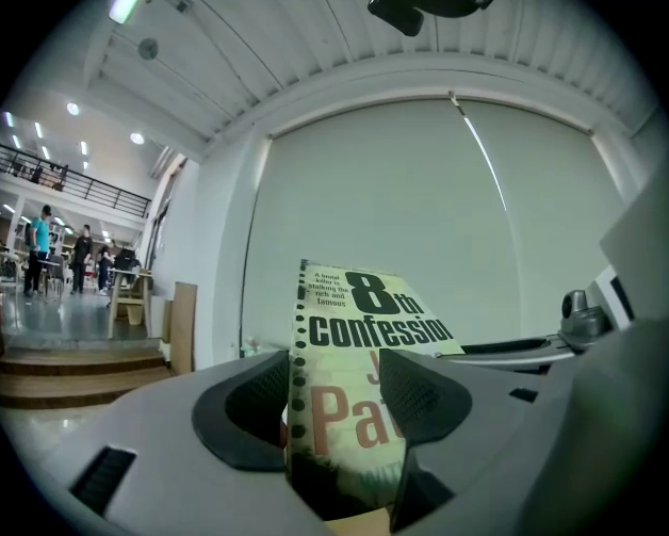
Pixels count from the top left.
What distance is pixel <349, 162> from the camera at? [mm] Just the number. 985
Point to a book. <363, 327>
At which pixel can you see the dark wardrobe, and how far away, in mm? Dark wardrobe not found.
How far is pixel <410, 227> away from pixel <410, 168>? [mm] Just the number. 385
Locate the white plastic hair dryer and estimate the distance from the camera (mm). No white plastic hair dryer in this image.
